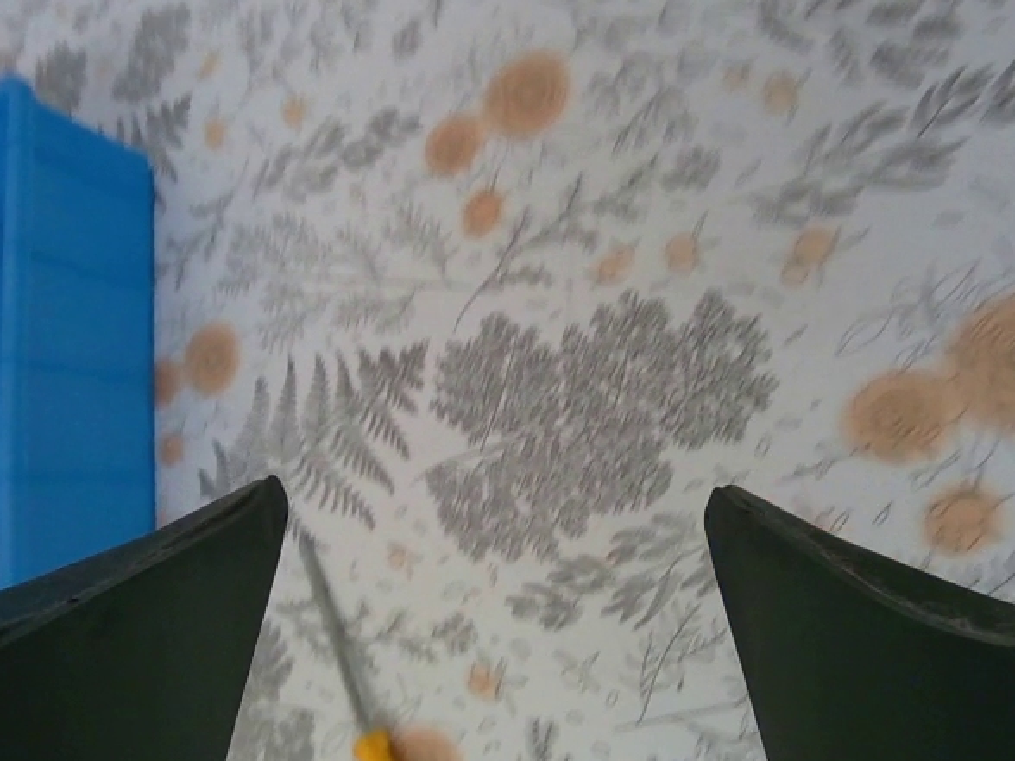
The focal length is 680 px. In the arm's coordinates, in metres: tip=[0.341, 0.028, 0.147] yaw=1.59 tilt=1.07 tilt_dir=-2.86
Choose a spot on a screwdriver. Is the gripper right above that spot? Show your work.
Screwdriver: at (356, 704)
Spot straight below the gripper: (643, 503)
Offset right in the image ≈ -0.136 m
Offset up in the image ≈ -0.092 m
Image right, in the arm's axes = (cos(yaw), sin(yaw)) = (cos(1.59), sin(1.59)) = (-0.019, 1.000)
Image up, in the arm's axes = (-sin(yaw), cos(yaw)) = (-1.000, -0.019)
Move = offset right * image right + offset up * image up = -0.136 * (-0.019, 1.000) + (-0.092) * (-1.000, -0.019) = (0.095, -0.134) m
Goal = tip + move = (0.341, 0.028) + (0.095, -0.134) = (0.436, -0.106) m
Length of the move = sqrt(0.095^2 + (-0.134)^2) = 0.164 m
Lined up (within 0.02 m)? 0.164 >= 0.02, so no
